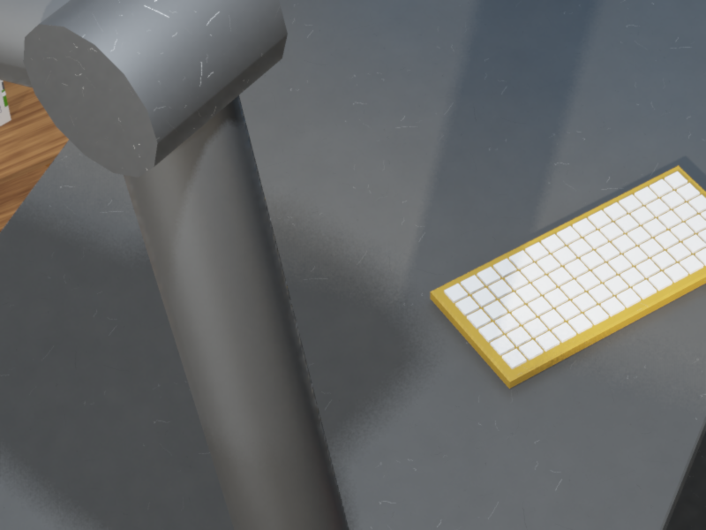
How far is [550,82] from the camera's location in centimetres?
210.4

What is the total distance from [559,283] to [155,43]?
858 mm

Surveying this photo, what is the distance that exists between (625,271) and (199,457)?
0.447 metres

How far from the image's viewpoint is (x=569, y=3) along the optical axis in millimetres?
2185

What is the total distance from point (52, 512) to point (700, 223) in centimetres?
68.3

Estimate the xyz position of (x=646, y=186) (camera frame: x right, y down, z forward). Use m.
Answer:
(0.292, -0.078, 1.984)

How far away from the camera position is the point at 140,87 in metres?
1.102

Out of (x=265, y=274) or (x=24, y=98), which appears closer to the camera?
(x=265, y=274)

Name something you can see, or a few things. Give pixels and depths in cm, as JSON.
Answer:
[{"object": "keyboard", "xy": [582, 278], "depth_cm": 190.3}]

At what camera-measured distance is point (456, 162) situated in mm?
2030

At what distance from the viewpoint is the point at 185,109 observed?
3.704 feet

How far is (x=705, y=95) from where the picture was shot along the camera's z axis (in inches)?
82.17

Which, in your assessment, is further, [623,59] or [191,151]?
[623,59]

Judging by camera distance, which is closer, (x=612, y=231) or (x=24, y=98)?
(x=612, y=231)

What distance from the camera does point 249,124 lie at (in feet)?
6.793

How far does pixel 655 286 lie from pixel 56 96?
0.875 meters

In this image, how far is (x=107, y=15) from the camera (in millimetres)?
1113

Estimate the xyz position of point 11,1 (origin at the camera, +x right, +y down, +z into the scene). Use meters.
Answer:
(-0.204, -0.157, 1.188)
